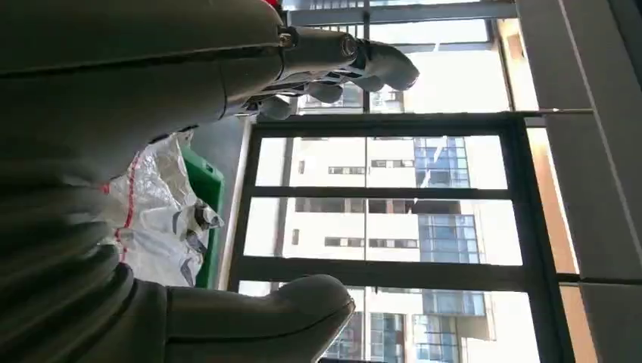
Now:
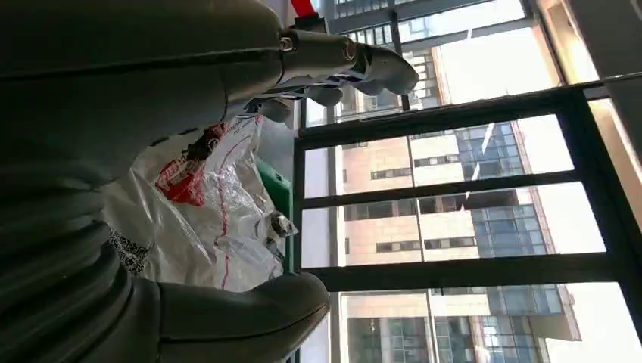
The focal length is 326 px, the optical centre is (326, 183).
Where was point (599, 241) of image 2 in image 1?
[519, 256]
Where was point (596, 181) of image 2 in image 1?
[524, 203]
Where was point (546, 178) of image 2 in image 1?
[486, 193]
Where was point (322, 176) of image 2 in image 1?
[277, 165]
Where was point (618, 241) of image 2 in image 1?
[533, 258]
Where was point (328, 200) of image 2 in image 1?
[280, 190]
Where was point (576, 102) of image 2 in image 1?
[517, 127]
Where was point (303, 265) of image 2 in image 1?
[245, 254]
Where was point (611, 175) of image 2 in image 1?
[540, 196]
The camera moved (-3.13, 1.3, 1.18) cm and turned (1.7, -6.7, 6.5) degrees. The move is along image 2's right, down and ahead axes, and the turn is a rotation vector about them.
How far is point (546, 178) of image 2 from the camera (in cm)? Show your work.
In image 1: (486, 193)
Lens distortion: small
Without the rotation = (486, 193) rotated by (-1.7, 6.7, -6.5) degrees = (537, 182)
Disparity in x = 537 - 546 = -9 px, too small to triangulate
Estimated depth ≈ 116.5 cm
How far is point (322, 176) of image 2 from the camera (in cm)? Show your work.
In image 1: (277, 165)
Lens distortion: small
Without the rotation = (277, 165) rotated by (-1.7, 6.7, -6.5) degrees = (314, 178)
Disparity in x = 314 - 322 = -8 px, too small to triangulate
Estimated depth ≈ 148.1 cm
